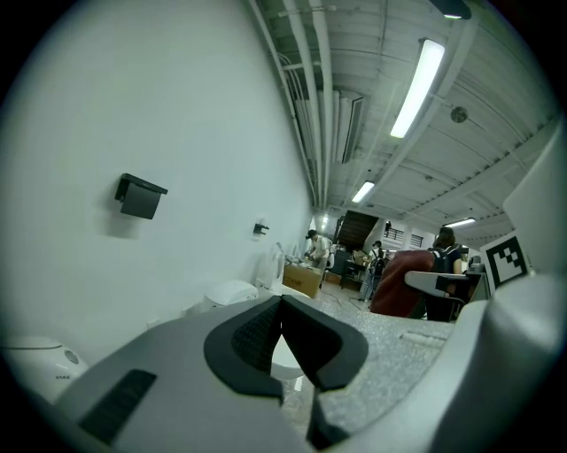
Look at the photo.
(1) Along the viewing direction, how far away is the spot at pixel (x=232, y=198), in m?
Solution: 0.981
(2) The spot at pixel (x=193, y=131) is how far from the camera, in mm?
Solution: 529
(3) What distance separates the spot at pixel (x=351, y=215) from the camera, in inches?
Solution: 174.9
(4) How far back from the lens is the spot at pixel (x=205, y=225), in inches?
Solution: 31.4
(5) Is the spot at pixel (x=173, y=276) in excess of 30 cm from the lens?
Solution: yes
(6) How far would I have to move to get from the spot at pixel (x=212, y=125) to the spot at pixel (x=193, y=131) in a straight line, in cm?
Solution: 14.0
